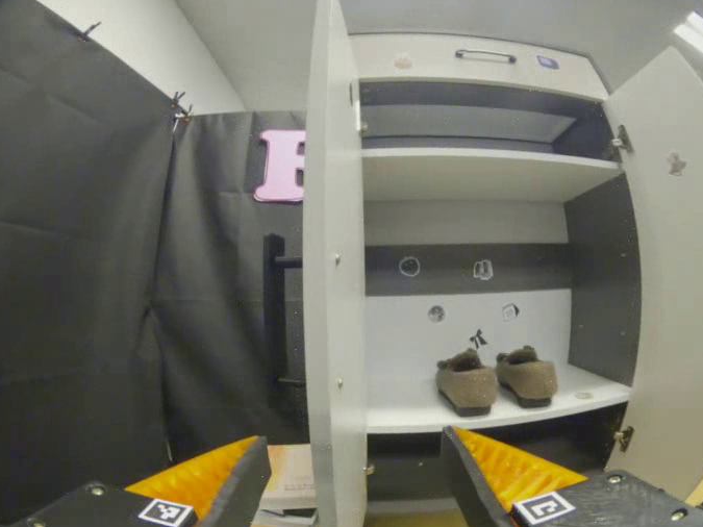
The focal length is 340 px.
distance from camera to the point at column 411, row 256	72.9 centimeters
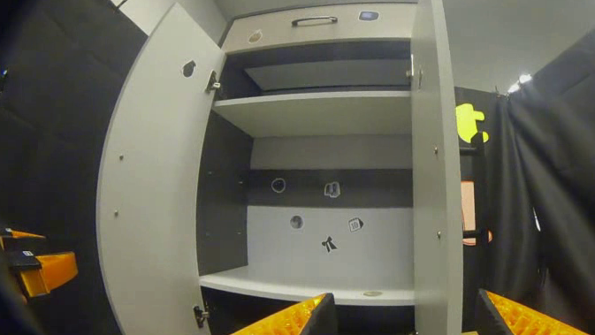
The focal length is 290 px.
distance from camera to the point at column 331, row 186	80.7 centimeters
